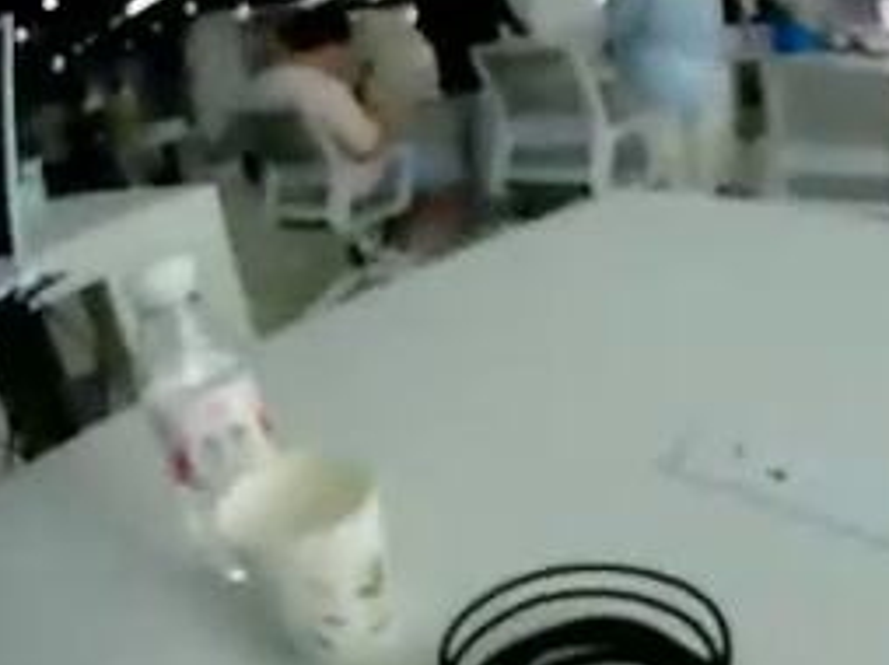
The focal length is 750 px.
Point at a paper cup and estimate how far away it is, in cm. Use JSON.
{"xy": [323, 554], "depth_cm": 28.2}
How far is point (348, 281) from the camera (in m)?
2.912
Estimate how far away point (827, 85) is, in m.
1.918
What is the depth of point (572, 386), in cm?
52.6
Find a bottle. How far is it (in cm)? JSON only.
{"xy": [197, 390], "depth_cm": 32.7}
